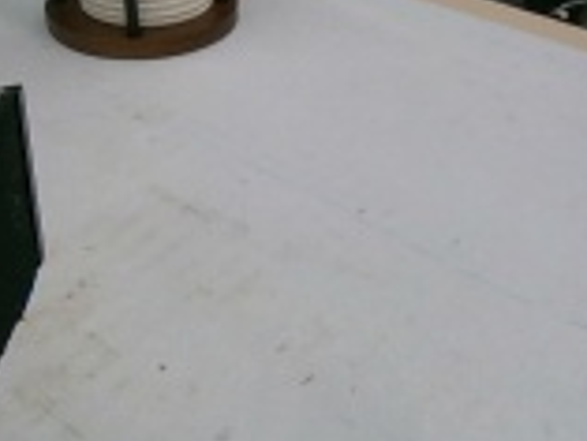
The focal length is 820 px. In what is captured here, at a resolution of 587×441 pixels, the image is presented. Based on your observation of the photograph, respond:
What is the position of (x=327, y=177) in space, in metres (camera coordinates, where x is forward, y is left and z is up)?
(0.335, -0.013, 0.018)

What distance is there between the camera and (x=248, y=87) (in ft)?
1.287

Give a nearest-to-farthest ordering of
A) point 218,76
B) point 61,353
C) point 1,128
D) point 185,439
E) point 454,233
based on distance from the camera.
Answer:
point 1,128 → point 185,439 → point 61,353 → point 454,233 → point 218,76

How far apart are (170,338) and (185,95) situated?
16.0cm

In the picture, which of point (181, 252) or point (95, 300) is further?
point (181, 252)

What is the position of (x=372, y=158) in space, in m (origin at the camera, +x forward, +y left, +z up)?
(0.346, -0.033, 0.026)

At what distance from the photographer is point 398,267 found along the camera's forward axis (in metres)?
0.292

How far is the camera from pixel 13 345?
25.4 centimetres

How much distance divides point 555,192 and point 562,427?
0.120 meters

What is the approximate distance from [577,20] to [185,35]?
4.858 feet

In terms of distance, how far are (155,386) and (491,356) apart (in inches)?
4.13

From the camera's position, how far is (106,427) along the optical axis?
9.15 inches

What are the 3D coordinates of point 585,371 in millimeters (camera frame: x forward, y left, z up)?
(257, -90, -47)

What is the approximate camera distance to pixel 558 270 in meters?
0.294

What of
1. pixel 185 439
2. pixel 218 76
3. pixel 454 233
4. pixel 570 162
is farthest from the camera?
pixel 218 76

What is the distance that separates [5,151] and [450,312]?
0.200 metres

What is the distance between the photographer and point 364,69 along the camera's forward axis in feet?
1.354

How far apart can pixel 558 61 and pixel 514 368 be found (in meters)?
0.223

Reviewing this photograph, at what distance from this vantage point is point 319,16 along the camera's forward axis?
462 millimetres

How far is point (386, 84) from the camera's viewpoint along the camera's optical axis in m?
0.399

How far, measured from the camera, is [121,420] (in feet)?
0.768

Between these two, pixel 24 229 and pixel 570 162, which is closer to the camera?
pixel 24 229

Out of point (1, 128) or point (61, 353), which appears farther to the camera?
point (61, 353)
